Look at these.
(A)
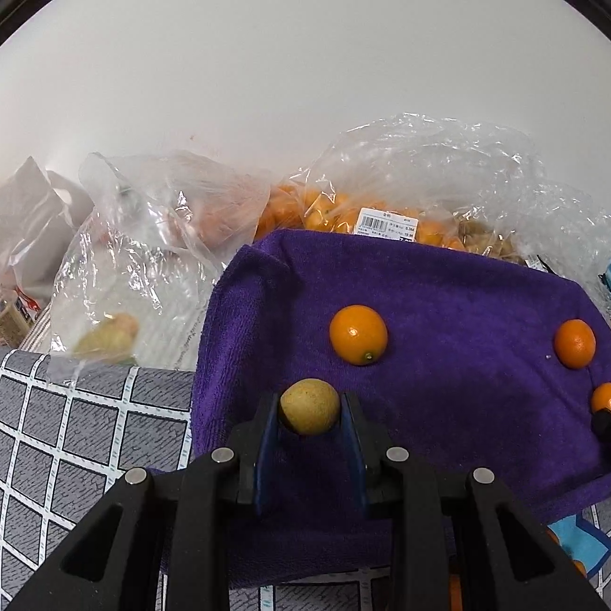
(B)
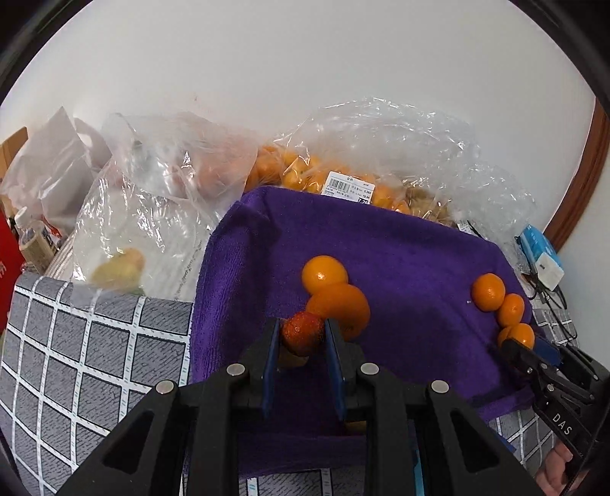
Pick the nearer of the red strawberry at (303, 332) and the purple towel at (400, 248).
Looks like the red strawberry.
